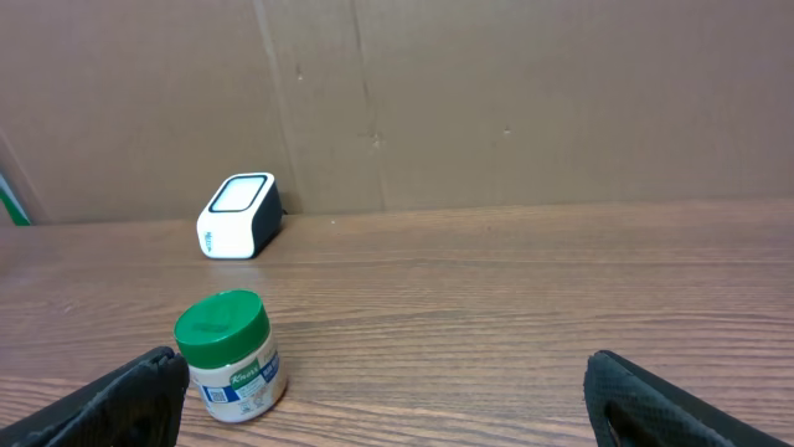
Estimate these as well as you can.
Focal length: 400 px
Q1. xyz of the green-lidded jar relative to the camera, in millimeters, axes x right, y down, z forward.
A1. (-125, 78, 292)

Q2. Where in 3D space is the white barcode scanner, relative to the camera? Use the camera axes x right, y down, z forward and give the answer in millimeters.
A2. (-214, 3, 556)

